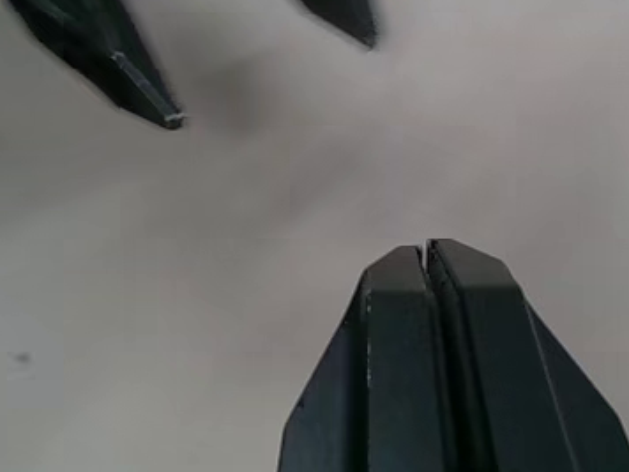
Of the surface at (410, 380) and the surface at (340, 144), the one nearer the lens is the surface at (410, 380).
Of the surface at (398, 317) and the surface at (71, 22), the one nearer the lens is the surface at (398, 317).
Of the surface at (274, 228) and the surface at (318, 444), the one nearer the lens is the surface at (318, 444).
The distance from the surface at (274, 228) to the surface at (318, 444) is 126 mm.
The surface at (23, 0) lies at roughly 156 mm from the camera.
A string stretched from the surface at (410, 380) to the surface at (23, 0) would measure 133 mm.
